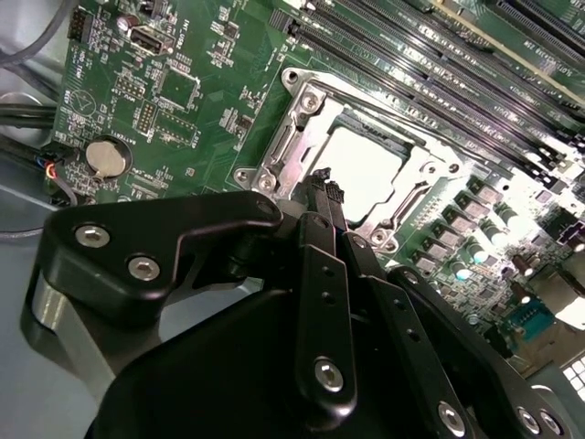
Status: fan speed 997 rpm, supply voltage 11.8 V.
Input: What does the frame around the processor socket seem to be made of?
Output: It seems to be made of shiny metal.
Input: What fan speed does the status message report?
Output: 997 rpm
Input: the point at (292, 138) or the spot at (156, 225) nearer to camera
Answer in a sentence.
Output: Between the point at (292, 138) and the spot at (156, 225), the lens is nearest to the spot at (156, 225).
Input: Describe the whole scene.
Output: A black mechanical hand or gripper with visible screws reaches over a green computer motherboard. The board has a bright processor socket, a row of long slots and many small components. Some cables run along the left side over a grey surface.
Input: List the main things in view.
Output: Black robotic hand, green circuit board, processor socket, memory slots, coin battery, cables
